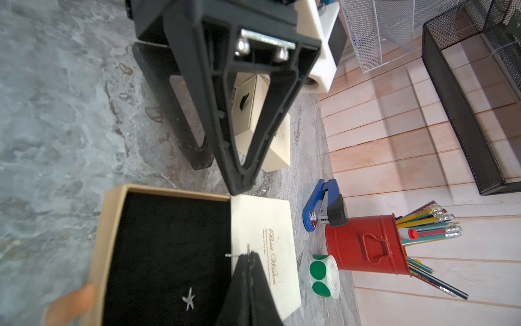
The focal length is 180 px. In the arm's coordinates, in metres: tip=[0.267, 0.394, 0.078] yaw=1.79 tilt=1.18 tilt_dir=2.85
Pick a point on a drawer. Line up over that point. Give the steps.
Drawer: at (111, 225)
Spot straight below the gripper: (183, 263)
Offset right in the picture ≈ -0.056 m
Offset up in the picture ≈ 0.015 m
Picture right, in the arm's axes = (cos(yaw), sin(yaw)) = (cos(1.79), sin(1.79)) = (-0.217, 0.976)
Picture up, in the arm's axes = (-sin(yaw), cos(yaw)) = (-0.976, -0.217)
Move = offset right × picture right + offset up × picture up = -0.056 × (-0.217, 0.976) + 0.015 × (-0.976, -0.217) = (-0.002, -0.058) m
Goal = tip + move = (0.267, 0.394) + (-0.002, -0.058) = (0.265, 0.336) m
Length of the move = √((-0.002)² + (-0.058)²) = 0.058 m
Lined up before the move (within 0.02 m)? 0.058 ≥ 0.02, so no
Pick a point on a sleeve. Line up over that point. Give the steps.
Sleeve: at (264, 225)
Spot straight below the gripper: (183, 263)
Offset right in the picture ≈ 0.049 m
Offset up in the picture ≈ 0.027 m
Picture right, in the arm's axes = (cos(yaw), sin(yaw)) = (cos(1.79), sin(1.79)) = (-0.217, 0.976)
Picture up, in the arm's axes = (-sin(yaw), cos(yaw)) = (-0.976, -0.217)
Move = offset right × picture right + offset up × picture up = 0.049 × (-0.217, 0.976) + 0.027 × (-0.976, -0.217) = (-0.037, 0.042) m
Goal = tip + move = (0.267, 0.394) + (-0.037, 0.042) = (0.230, 0.436) m
Length of the move = √((-0.037)² + 0.042²) = 0.056 m
Lined up before the move (within 0.02 m)? 0.056 ≥ 0.02, so no
